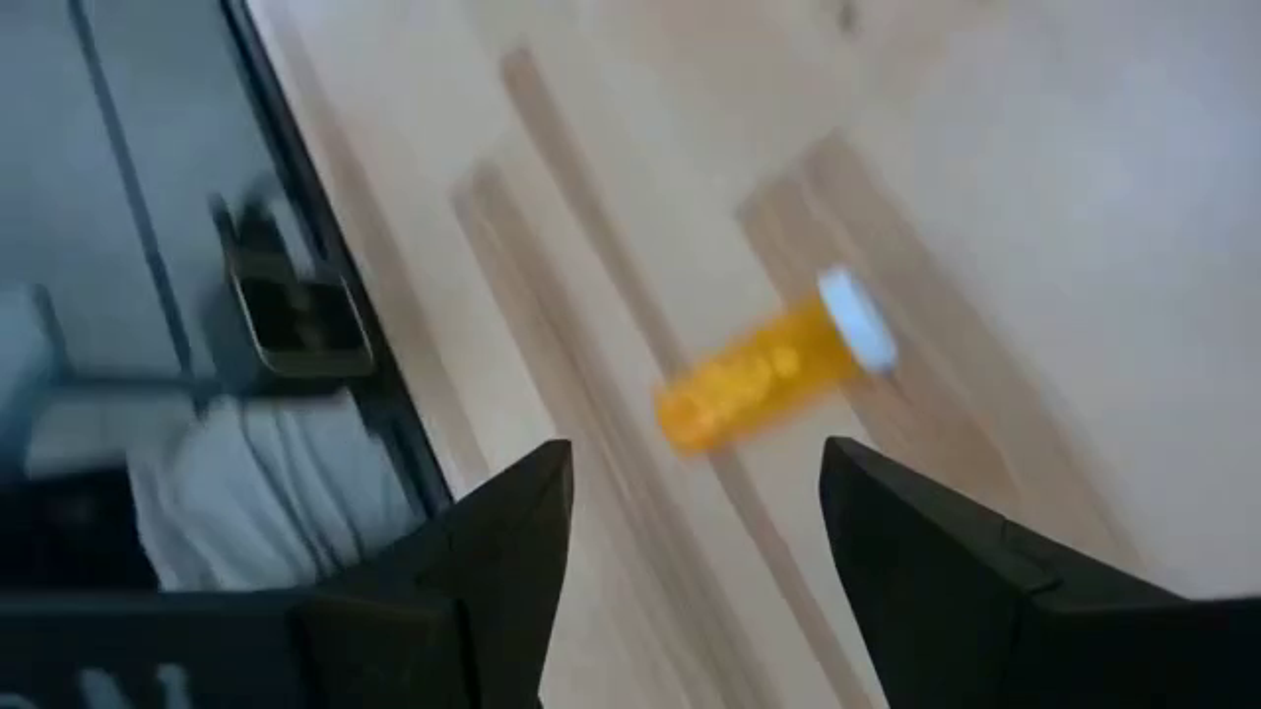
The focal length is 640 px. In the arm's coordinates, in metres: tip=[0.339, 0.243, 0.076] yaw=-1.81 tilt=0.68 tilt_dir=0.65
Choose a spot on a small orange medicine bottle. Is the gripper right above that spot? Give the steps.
Small orange medicine bottle: at (824, 345)
Spot straight below the gripper: (827, 435)
Gap right in the image ≈ 0.002 m
Gap up in the image ≈ 0.024 m
Image right, in the arm's axes = (cos(yaw), sin(yaw)) = (cos(-1.81), sin(-1.81)) = (-0.237, -0.972)
Image up, in the arm's axes = (-sin(yaw), cos(yaw)) = (0.972, -0.237)
Move = gap right × image right + gap up × image up = 0.002 × (-0.237, -0.972) + 0.024 × (0.972, -0.237) = (0.023, -0.008) m
Target = tip + move = (0.339, 0.243) + (0.023, -0.008) = (0.362, 0.235) m
Length of the move = √(0.023² + (-0.008)²) = 0.024 m
Lined up (within 0.02 m)? 0.024 ≥ 0.02, so no
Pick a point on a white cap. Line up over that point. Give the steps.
White cap: at (852, 308)
Spot straight below the gripper: (827, 435)
Gap right in the image ≈ 0.013 m
Gap up in the image ≈ 0.033 m
Image right, in the arm's axes = (cos(yaw), sin(yaw)) = (cos(-1.81), sin(-1.81)) = (-0.237, -0.972)
Image up, in the arm's axes = (-sin(yaw), cos(yaw)) = (0.972, -0.237)
Move = gap right × image right + gap up × image up = 0.013 × (-0.237, -0.972) + 0.033 × (0.972, -0.237) = (0.029, -0.020) m
Target = tip + move = (0.339, 0.243) + (0.029, -0.020) = (0.368, 0.223) m
Length of the move = √(0.029² + (-0.020)²) = 0.035 m
Already lined up (within 0.02 m)? 0.035 ≥ 0.02, so no
